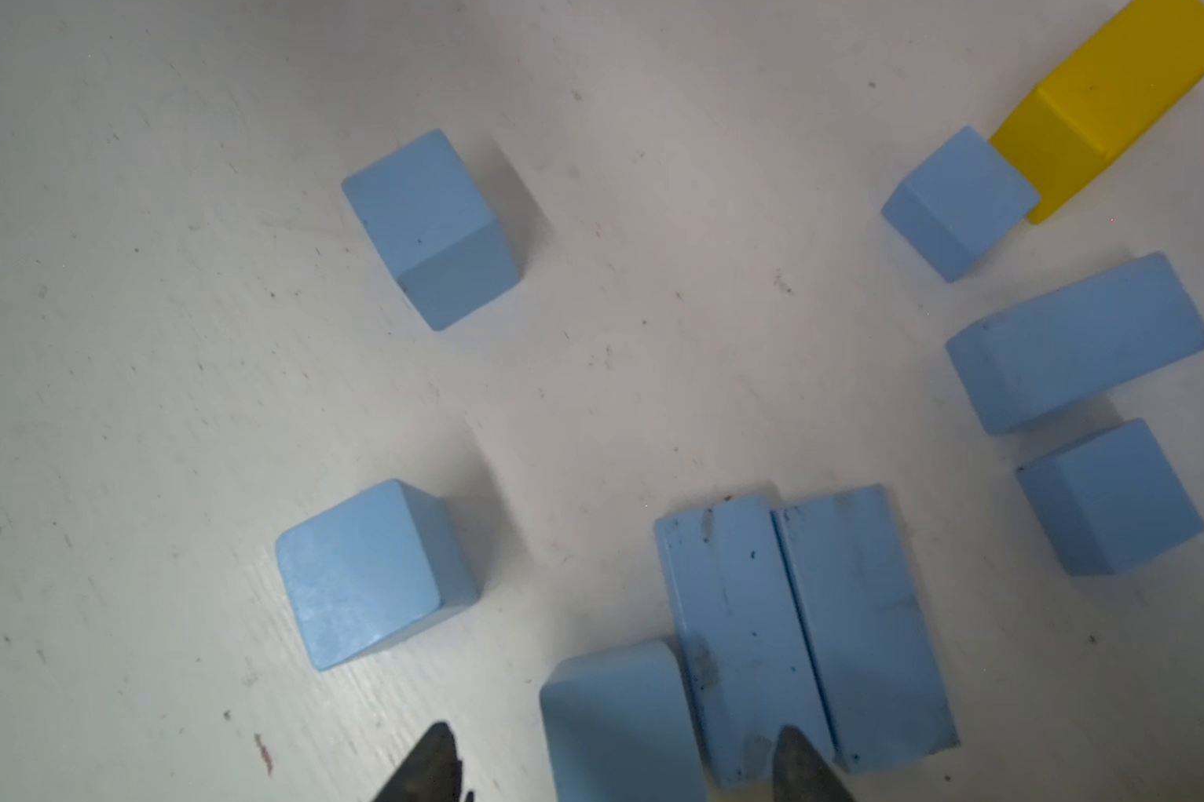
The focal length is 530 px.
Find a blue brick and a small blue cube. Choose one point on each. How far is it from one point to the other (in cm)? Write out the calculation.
Blue brick: at (424, 213), depth ≈ 13.3 cm
Small blue cube: at (623, 749), depth ≈ 11.3 cm
Offset across the image ≈ 12.6 cm
Depth offset = 13.3 - 11.3 = 2.0 cm
Straight-line distance = √(offset across the image² + depth offset²) = √(12.6² + 2.0²) = 12.8 cm
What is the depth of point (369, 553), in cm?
11.7
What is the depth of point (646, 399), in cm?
15.5
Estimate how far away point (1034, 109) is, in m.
0.149
